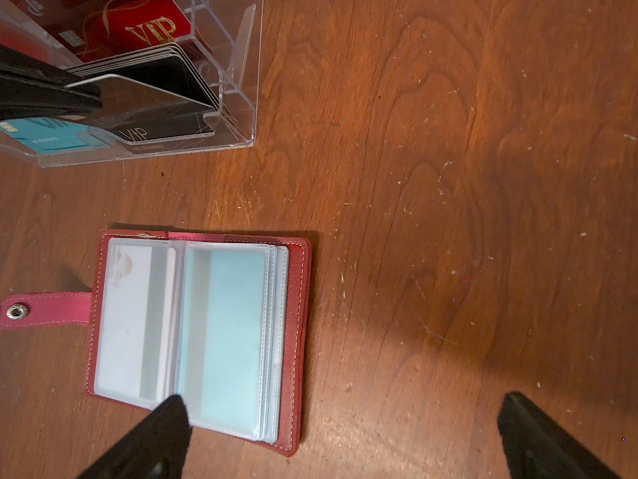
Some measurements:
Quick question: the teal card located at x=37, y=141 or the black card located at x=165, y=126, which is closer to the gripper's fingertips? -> the black card
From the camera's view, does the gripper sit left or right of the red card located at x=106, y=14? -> right
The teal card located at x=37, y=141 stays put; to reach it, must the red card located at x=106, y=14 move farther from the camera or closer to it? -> farther
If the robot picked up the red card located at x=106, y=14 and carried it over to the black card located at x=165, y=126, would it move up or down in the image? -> down
